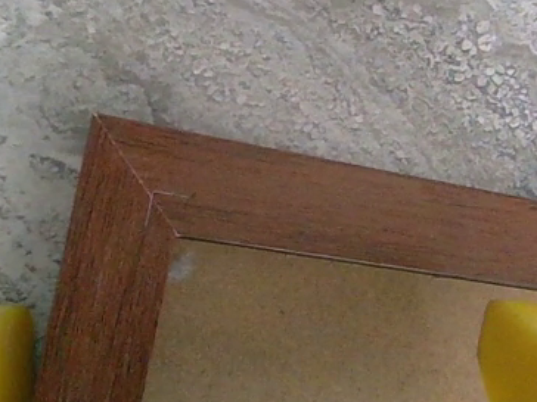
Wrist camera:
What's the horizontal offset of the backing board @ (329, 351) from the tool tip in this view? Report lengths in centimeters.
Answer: 1.3 centimetres right
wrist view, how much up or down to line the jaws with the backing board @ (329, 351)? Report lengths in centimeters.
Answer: 0.8 centimetres down
